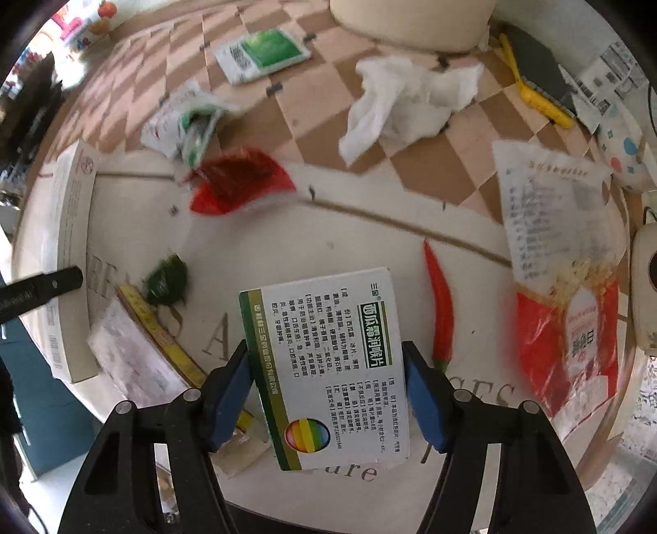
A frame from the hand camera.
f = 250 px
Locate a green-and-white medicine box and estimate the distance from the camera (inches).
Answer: 324,362, 3.6 inches
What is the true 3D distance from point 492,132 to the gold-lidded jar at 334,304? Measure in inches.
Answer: I can't answer that: there isn't a gold-lidded jar in the photo.
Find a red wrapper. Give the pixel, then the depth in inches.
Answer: 242,185, 4.3 inches
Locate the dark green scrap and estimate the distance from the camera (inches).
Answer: 165,279, 4.6 inches
